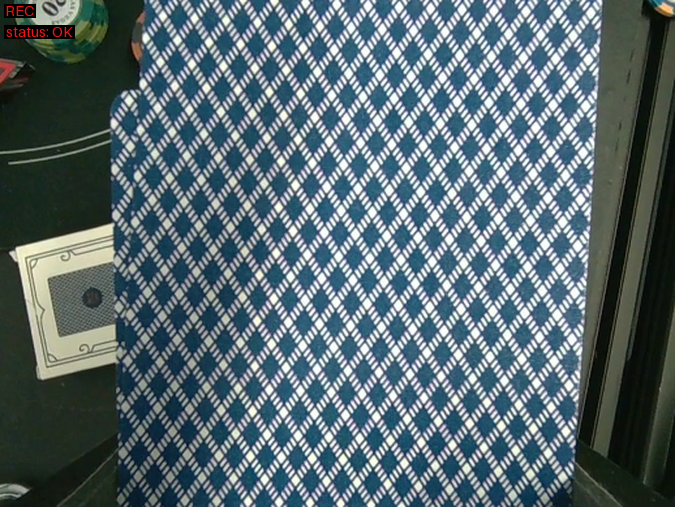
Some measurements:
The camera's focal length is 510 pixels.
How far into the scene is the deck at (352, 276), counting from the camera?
about 2.7 inches

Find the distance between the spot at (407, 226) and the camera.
about 2.7 inches

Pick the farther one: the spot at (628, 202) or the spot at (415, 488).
the spot at (628, 202)

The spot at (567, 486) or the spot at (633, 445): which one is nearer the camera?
the spot at (567, 486)

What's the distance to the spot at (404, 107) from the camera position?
about 2.7 inches

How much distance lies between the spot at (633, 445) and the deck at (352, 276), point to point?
about 9.7 inches

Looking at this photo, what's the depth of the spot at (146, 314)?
about 2.7 inches

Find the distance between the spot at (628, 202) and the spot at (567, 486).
about 9.5 inches

